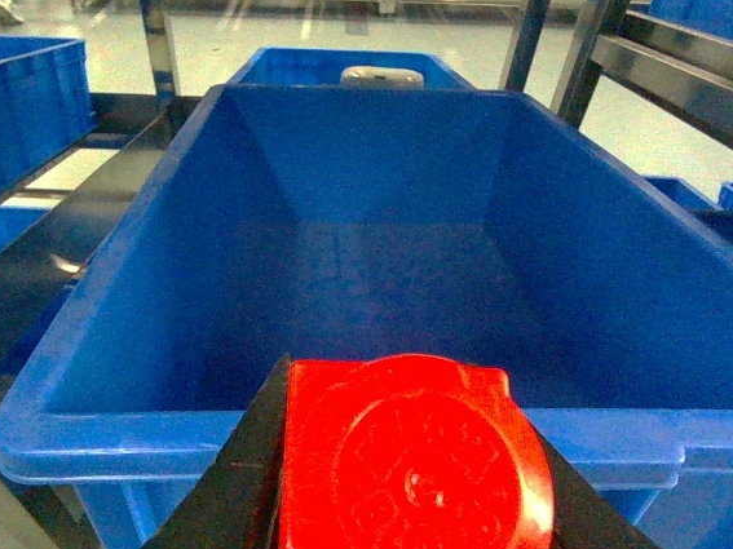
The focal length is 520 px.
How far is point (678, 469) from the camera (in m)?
0.173
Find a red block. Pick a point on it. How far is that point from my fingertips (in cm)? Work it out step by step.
Where the fingertips would meet: pixel (376, 375), depth ≈ 10.1 cm
Red block: pixel (415, 459), depth ≈ 6.4 cm
Forward = object depth − fingertip depth = 6.4 − 10.1 = -3.7 cm
Right of the fingertips ≈ 0.2 cm
Down from the fingertips ≈ 0.2 cm
Straight-line distance = √(forward² + right² + down²) = √((-3.7)² + 0.2² + 0.2²) = 3.7 cm
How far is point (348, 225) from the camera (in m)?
0.656
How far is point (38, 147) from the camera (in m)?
0.830
